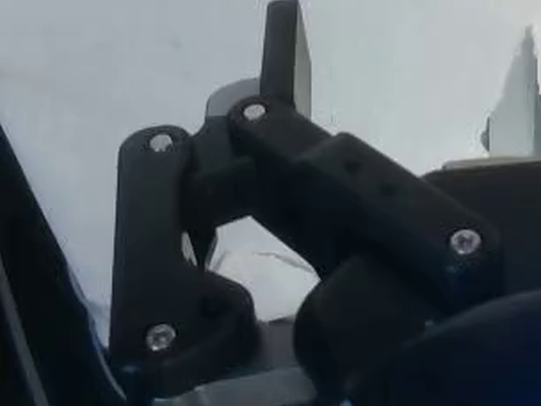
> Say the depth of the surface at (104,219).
0.865 m.
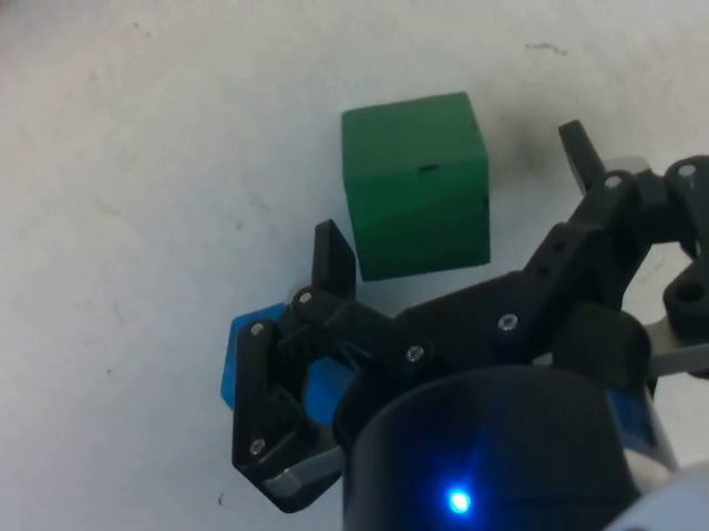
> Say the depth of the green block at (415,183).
0.229 m.
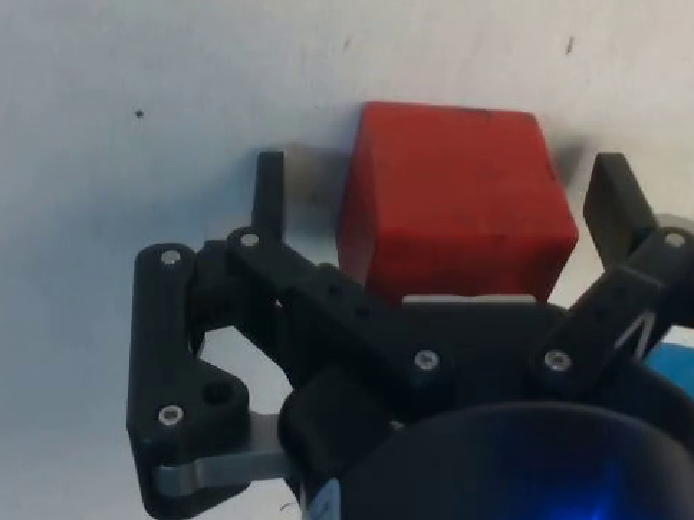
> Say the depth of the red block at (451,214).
0.210 m.
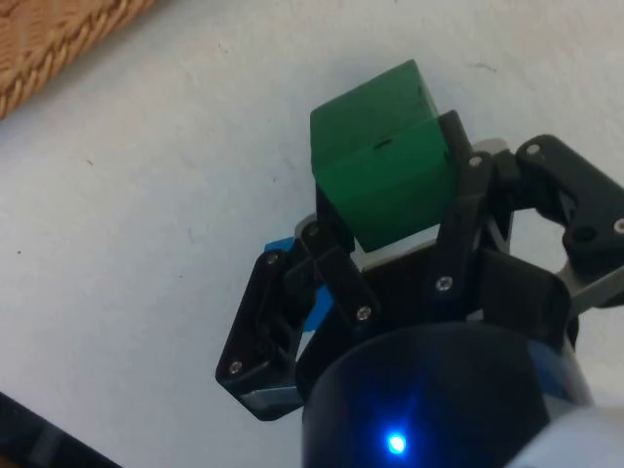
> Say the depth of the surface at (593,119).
0.353 m.
